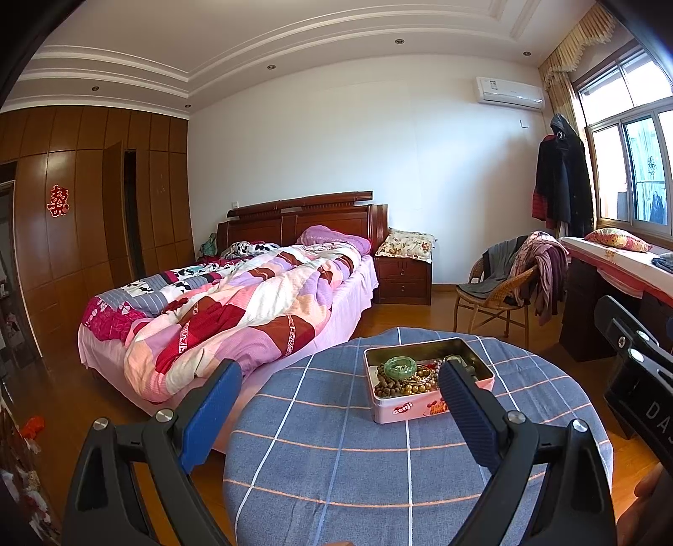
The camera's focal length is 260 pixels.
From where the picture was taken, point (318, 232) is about 2.37 m away.
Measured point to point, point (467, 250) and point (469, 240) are 0.10 m apart.
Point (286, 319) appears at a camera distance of 0.86 m.
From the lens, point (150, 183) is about 2.42 m away.
